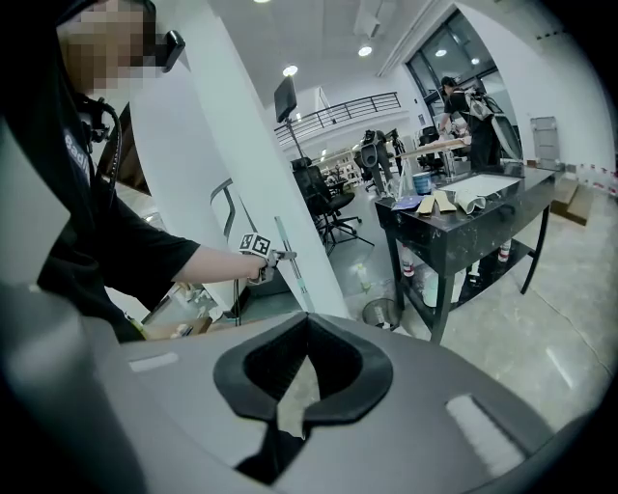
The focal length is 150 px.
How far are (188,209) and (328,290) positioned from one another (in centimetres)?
128.8

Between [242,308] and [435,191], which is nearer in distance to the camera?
[435,191]

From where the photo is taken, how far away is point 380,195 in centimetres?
267.0

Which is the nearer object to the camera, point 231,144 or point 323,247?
point 231,144

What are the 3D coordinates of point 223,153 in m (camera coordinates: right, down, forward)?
(-0.338, -0.344, 0.476)

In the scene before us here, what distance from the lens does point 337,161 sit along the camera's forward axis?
5.457 m

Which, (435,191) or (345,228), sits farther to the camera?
(345,228)

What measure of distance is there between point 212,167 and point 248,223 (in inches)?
45.34

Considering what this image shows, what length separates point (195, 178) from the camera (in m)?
1.175

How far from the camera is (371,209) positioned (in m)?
2.330

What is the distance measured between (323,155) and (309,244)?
603.0 cm

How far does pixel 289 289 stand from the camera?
3.923ft

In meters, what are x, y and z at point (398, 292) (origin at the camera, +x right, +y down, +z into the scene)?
(0.601, 0.350, 0.869)

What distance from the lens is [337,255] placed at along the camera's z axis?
149.7cm

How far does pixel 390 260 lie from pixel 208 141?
8.253 ft

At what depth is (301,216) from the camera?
56.9 centimetres

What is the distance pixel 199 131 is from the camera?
4.307ft

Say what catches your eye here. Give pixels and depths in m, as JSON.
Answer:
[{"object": "mop", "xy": [298, 275], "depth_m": 0.661}]
